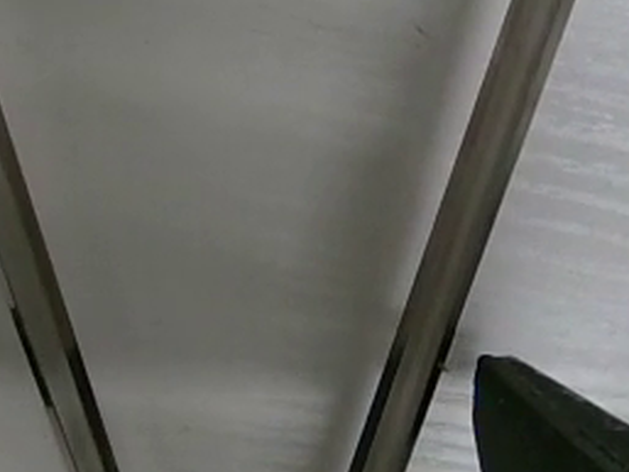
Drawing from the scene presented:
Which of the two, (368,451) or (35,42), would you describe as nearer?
(35,42)

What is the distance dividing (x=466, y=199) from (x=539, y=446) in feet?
0.14

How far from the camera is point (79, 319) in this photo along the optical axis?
15.2 cm

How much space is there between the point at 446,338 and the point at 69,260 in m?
0.06

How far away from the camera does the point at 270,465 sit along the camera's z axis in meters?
0.16

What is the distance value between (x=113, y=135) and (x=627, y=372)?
3.57 inches

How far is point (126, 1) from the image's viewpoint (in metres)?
0.14

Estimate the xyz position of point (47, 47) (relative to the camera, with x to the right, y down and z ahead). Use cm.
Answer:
(-3.9, -2.7, 13.8)

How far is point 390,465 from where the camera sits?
163mm

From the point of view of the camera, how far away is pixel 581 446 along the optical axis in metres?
0.10

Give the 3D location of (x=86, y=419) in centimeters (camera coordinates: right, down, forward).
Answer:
(-3.8, 3.1, 15.8)

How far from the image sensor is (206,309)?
6.00 inches

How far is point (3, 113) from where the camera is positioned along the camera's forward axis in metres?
0.14

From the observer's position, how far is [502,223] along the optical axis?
0.15 meters

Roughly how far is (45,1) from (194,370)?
62 millimetres

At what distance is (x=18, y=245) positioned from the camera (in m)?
0.15

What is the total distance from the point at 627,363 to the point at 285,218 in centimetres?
6.1

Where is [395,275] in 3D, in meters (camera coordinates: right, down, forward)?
(0.012, 0.006, 0.152)
